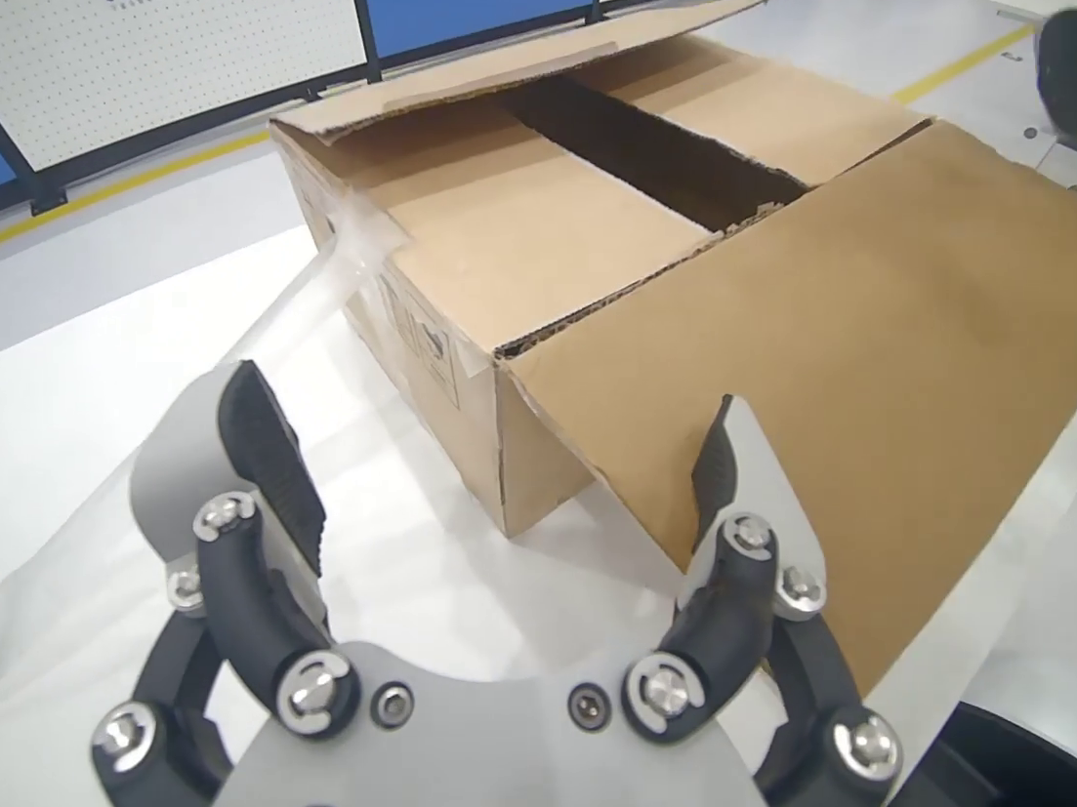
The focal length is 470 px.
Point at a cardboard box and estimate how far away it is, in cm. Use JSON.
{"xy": [647, 232], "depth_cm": 19.6}
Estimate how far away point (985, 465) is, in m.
0.14
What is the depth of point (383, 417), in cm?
33.4
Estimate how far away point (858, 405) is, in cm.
14.0
